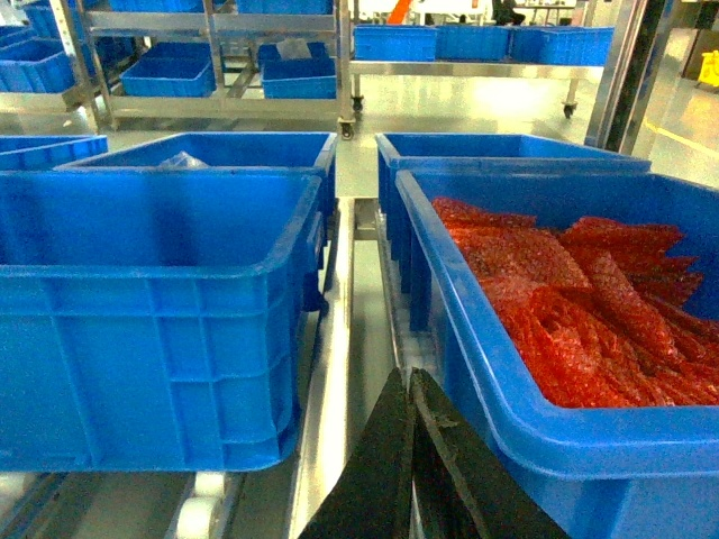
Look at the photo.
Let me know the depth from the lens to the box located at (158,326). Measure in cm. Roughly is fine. It's about 28 cm away.
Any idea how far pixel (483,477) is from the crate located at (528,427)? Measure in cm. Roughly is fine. Looks like 9 cm.
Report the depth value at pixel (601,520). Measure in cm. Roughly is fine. 17 cm from the camera.
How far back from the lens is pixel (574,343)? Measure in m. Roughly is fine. Roughly 0.30 m from the viewpoint.
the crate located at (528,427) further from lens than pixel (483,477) Yes
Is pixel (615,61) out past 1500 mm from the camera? No
